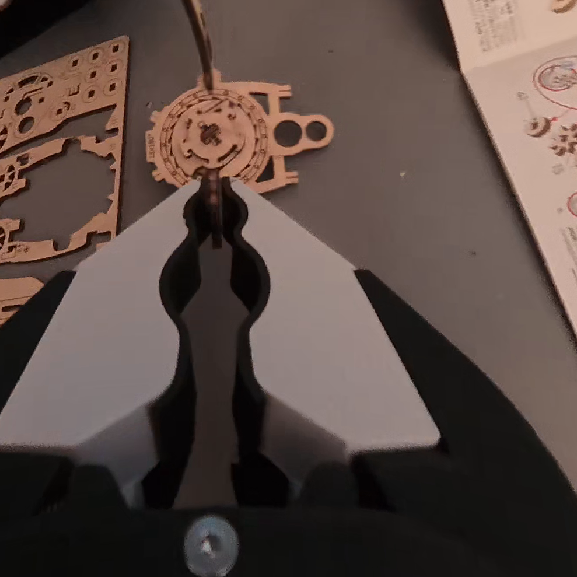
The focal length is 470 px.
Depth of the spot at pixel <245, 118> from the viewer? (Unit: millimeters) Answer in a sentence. The spot at pixel <245, 118> appears at a camera distance of 168 mm.
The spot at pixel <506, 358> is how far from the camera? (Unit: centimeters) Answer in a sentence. The distance between the lens and the spot at pixel <506, 358> is 14.3 cm.
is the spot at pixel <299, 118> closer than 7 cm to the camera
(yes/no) no
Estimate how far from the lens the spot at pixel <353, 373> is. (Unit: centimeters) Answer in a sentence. Seen from the camera, the spot at pixel <353, 373> lies at a depth of 7.9 cm.
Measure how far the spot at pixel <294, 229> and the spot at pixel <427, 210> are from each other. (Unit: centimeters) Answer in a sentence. The spot at pixel <294, 229> and the spot at pixel <427, 210> are 6.5 cm apart.
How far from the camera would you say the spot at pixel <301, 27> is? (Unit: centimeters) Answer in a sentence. The depth of the spot at pixel <301, 27> is 18.6 cm.
